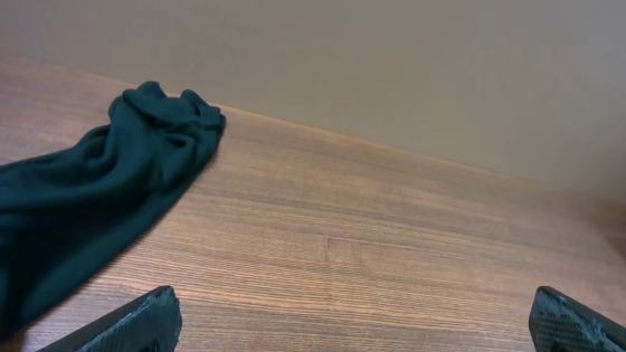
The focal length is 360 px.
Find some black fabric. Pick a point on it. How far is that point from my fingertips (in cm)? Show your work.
Where the fingertips would meet: at (354, 304), depth ≈ 9.5 cm
Black fabric: at (87, 193), depth ≈ 28.1 cm
Ahead = object depth − fingertip depth = 28.1 − 9.5 = 18.6 cm
Right of the fingertips ≈ -21.1 cm
Down from the fingertips ≈ -2.0 cm
Distance = √(ahead² + right² + down²) = √(18.6² + (-21.1)² + (-2.0)²) = 28.2 cm
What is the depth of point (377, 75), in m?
0.587
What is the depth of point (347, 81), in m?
0.587
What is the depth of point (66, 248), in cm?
26.7
